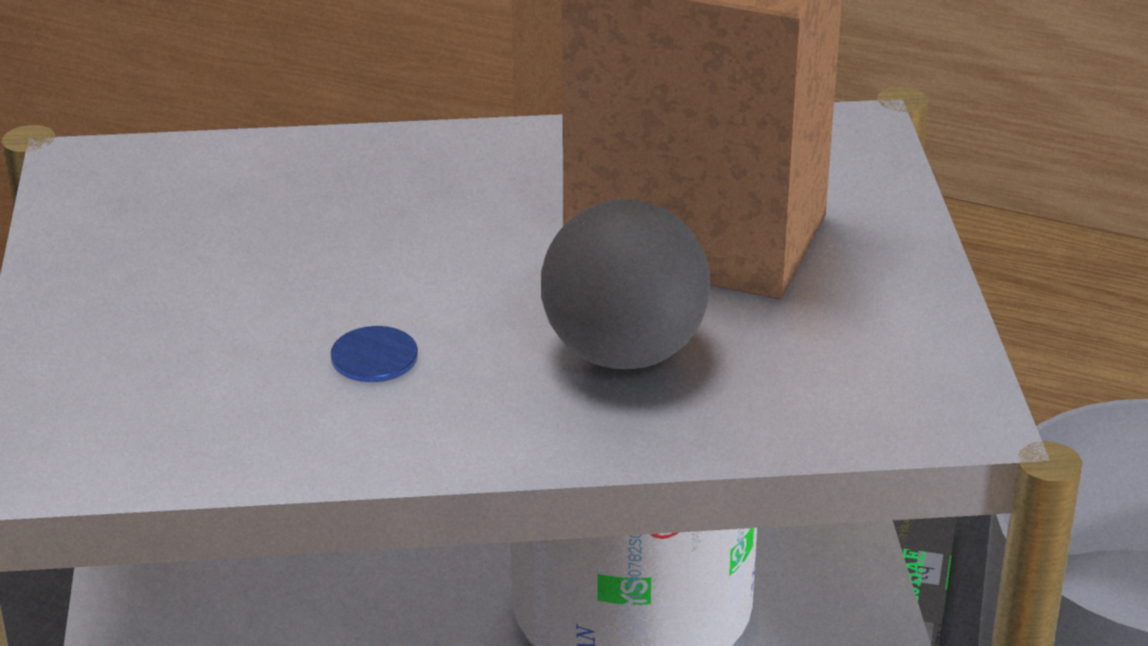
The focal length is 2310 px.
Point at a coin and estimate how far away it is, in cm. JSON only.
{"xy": [374, 353], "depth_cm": 59.0}
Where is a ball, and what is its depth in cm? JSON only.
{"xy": [625, 283], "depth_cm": 55.9}
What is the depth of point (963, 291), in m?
0.616
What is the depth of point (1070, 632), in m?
1.006
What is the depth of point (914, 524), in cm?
115.9
